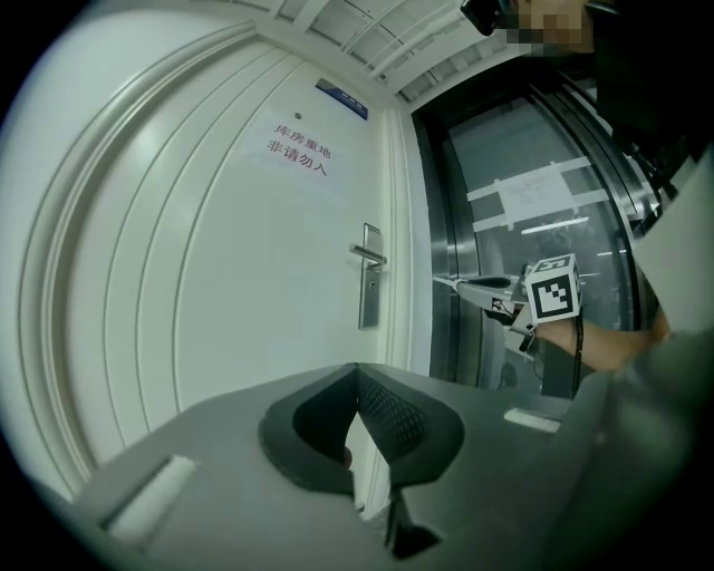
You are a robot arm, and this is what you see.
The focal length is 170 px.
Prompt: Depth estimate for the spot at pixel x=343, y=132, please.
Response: Approximately 51.7 cm.

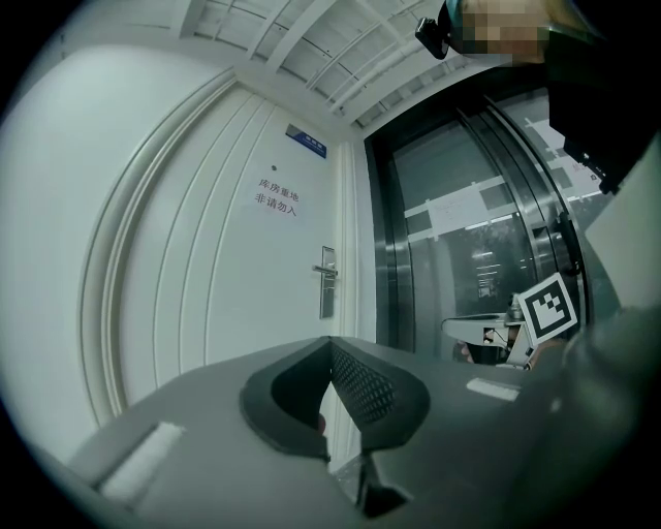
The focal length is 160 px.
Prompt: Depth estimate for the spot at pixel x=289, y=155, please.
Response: Approximately 70.0 cm.

